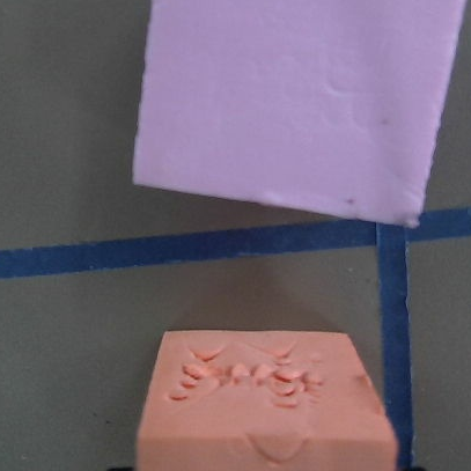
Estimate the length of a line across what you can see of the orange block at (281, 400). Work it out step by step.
Real size ≈ 5.7 cm
Opposite edges: (146, 400), (381, 400)
Size in the image = 381 − 146 = 235 px
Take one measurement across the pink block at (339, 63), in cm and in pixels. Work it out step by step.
Real size ≈ 6.1 cm
Opposite edges: (149, 33), (449, 81)
Size in the image = √((449 − 149)² + (81 − 33)²) = 304 px
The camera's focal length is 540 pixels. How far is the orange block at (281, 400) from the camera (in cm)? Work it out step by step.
Distance from the camera = focal length × real size / size in the image = 540 × 5.7 / 235 = 13.1 cm
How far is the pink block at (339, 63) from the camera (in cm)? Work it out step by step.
Distance from the camera = focal length × real size / size in the image = 540 × 6.1 / 304 = 10.8 cm
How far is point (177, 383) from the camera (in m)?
0.137
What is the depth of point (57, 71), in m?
0.166
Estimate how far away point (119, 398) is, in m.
0.184
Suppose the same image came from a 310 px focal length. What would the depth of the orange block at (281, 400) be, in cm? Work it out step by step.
Distance from the camera = focal length × real size / size in the image = 310 × 5.7 / 235 = 7.5 cm
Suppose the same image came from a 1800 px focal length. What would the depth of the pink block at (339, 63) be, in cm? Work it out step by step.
Distance from the camera = focal length × real size / size in the image = 1800 × 6.1 / 304 = 36.1 cm
